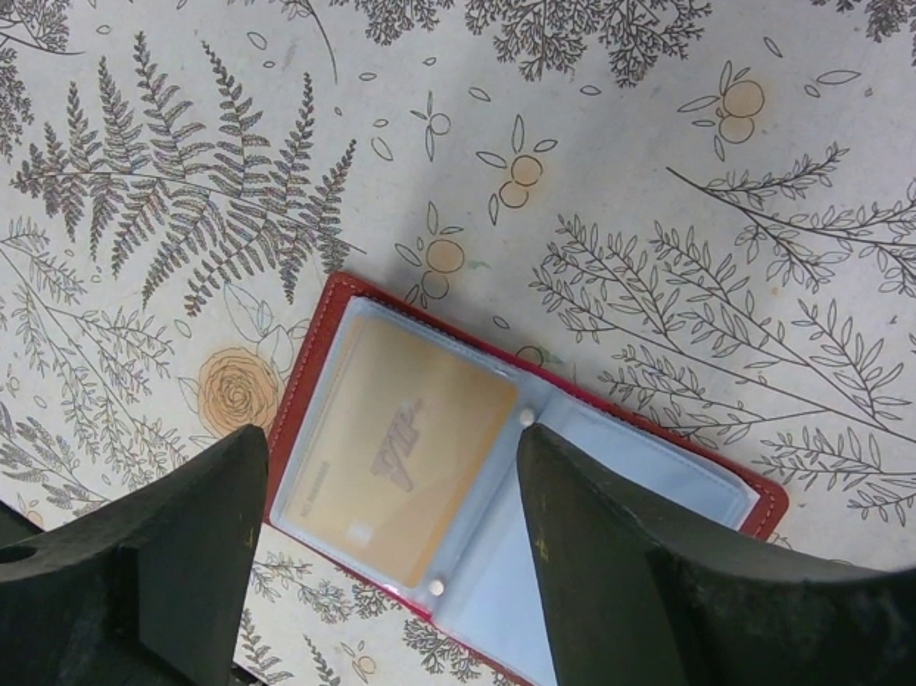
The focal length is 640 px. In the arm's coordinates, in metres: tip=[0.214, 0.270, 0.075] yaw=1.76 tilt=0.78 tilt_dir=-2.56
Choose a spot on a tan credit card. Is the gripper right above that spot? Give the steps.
Tan credit card: pixel (417, 405)
Spot straight below the gripper: (460, 387)
Error right in the image ≈ -0.015 m
Error up in the image ≈ -0.007 m
Image right, in the arm's axes = (cos(yaw), sin(yaw)) = (cos(1.76), sin(1.76)) = (-0.188, 0.982)
Image up, in the arm's axes = (-sin(yaw), cos(yaw)) = (-0.982, -0.188)
Move = error right × image right + error up × image up = -0.015 × (-0.188, 0.982) + (-0.007) × (-0.982, -0.188) = (0.010, -0.013) m
New position = tip + move = (0.214, 0.270) + (0.010, -0.013) = (0.224, 0.257) m
Length of the move = √(0.010² + (-0.013)²) = 0.016 m
Lined up (within 0.02 m)? 0.016 < 0.02, so yes
